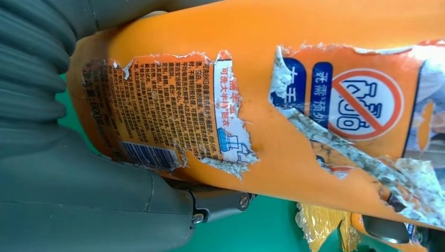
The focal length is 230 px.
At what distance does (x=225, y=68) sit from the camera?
0.253ft

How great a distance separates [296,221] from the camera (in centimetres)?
37.8

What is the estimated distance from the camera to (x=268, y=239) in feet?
1.12

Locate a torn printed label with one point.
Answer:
[174, 112]
